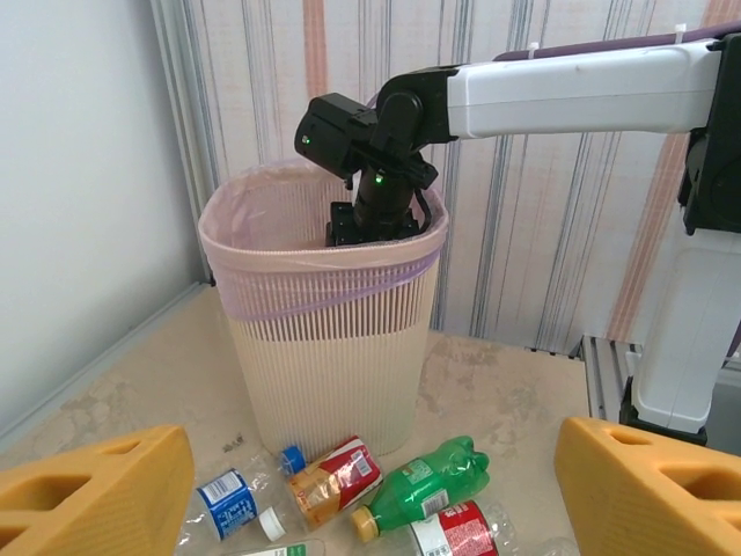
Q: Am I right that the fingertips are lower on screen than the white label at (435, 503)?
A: no
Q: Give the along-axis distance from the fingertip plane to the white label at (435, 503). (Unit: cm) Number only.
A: 23.8
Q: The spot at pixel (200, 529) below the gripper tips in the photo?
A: yes
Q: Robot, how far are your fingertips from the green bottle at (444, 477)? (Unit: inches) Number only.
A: 16.5
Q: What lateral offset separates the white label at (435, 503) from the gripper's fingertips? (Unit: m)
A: right 0.068
